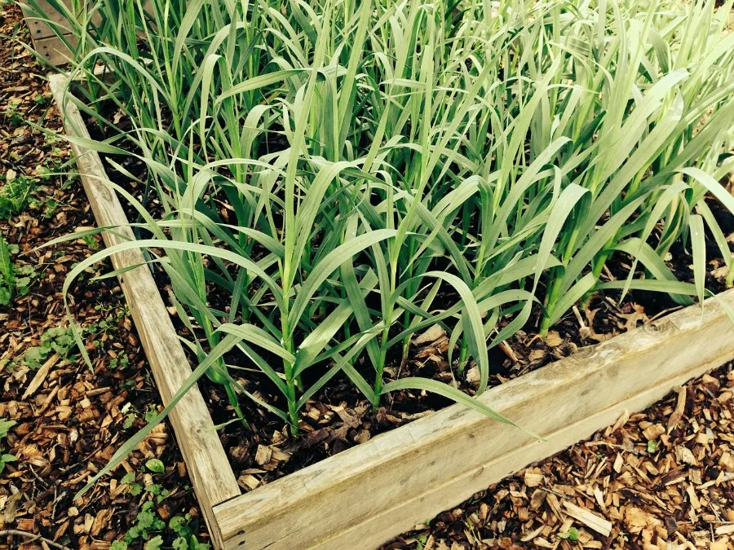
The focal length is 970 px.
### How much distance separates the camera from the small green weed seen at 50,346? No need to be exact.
126 centimeters

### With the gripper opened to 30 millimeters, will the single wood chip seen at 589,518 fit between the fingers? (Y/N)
Y

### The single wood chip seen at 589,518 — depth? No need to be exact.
115 centimeters

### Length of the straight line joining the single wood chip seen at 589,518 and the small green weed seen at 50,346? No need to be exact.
71 centimeters

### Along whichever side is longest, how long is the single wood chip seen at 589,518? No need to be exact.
7 centimeters

